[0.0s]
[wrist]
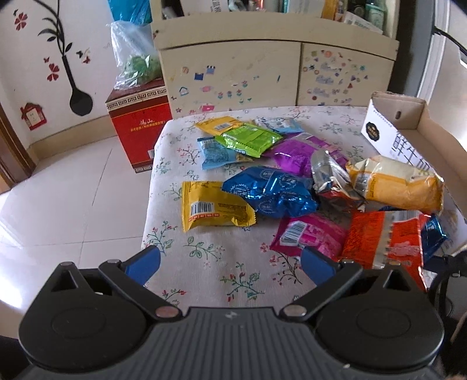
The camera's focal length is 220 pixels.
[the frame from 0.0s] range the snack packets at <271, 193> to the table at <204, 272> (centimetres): 10.1
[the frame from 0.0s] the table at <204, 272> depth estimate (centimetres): 20.6
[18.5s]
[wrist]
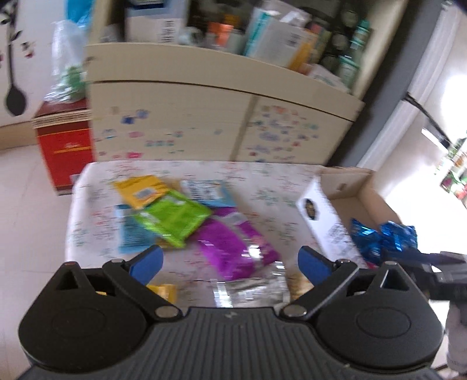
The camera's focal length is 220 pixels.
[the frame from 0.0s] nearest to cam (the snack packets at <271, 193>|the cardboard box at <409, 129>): snack packets
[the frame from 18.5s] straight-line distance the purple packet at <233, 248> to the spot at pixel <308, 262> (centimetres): 14.6
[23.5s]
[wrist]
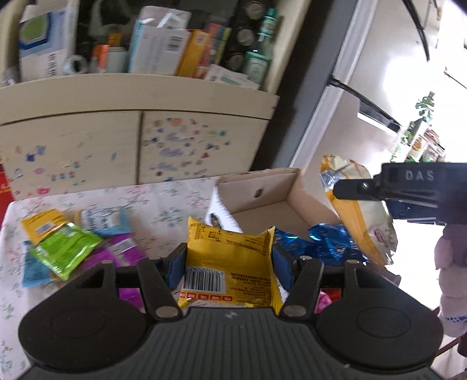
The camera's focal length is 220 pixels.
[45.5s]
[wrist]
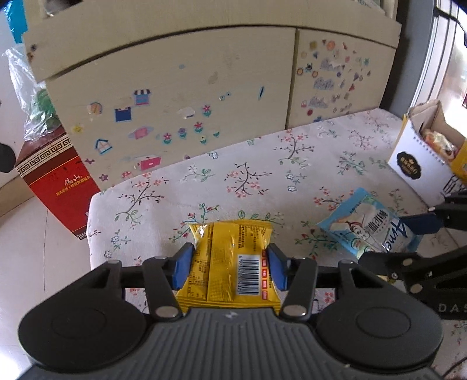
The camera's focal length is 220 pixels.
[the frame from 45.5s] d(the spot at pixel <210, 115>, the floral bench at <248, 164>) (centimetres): 7.2
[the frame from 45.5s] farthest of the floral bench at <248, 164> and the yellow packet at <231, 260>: floral bench
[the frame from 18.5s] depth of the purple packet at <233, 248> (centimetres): 25.8
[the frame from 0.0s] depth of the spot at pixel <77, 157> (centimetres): 84.5
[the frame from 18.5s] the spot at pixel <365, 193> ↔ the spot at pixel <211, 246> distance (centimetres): 38.1
